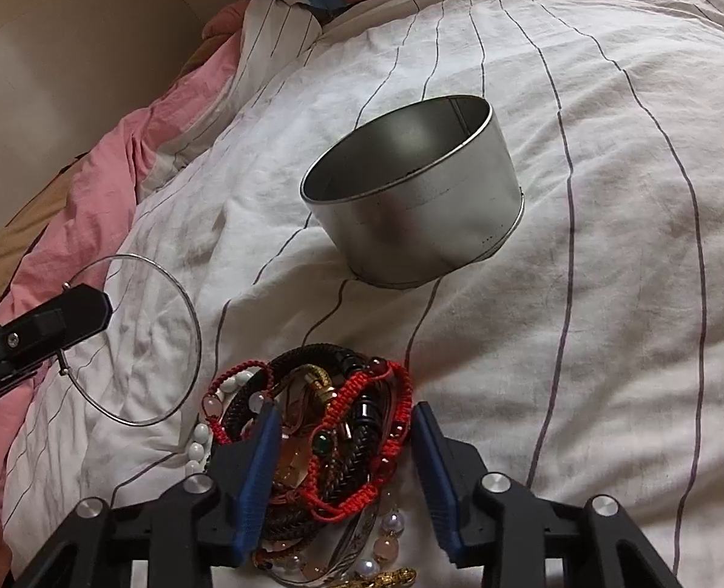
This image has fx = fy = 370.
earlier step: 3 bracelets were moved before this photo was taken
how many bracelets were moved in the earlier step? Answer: 3 bracelets
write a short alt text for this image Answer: a gripper over a pile of bracelets next to an empty metal tin on a striped sheet.
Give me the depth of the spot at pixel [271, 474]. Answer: 9.5 cm.
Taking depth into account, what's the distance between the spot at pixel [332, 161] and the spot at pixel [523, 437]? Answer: 16.8 cm.
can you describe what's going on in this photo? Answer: an open, empty silver metal tin sits on a white sheet with dark stripes, and a pile of beaded and braided bracelets lies in front of it. gripper jaws reach in from the bottom edge, and a black piece with a thin metal ring comes in from the left. some pink fabric is bunched up along the left side.
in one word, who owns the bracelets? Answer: unknown
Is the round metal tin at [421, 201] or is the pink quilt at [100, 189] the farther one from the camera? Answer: The pink quilt.
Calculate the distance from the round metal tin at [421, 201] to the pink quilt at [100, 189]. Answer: 44.5 cm.
